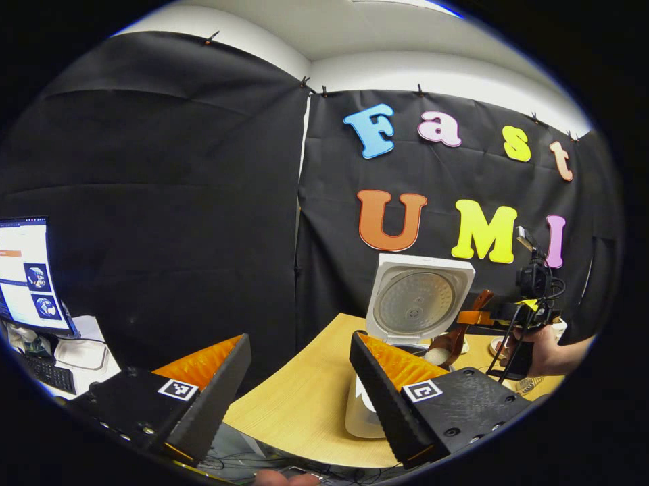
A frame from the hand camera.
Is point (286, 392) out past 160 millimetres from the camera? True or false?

True

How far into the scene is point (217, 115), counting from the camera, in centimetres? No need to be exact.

58 centimetres

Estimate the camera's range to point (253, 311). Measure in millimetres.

882 millimetres

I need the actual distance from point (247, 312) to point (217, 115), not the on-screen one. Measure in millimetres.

917 millimetres

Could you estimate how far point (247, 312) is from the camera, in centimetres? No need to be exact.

85 centimetres

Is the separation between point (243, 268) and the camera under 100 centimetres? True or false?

True

